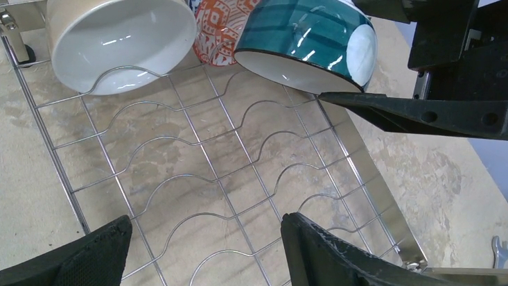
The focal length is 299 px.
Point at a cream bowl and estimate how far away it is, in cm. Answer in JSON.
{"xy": [119, 41], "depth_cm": 25.8}
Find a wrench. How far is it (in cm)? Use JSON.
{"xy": [500, 250], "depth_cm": 47.2}
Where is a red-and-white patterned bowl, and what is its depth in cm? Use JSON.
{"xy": [223, 28], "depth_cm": 33.1}
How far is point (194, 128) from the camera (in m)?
0.337
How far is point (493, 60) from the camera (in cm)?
19.0
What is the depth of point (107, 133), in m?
0.299
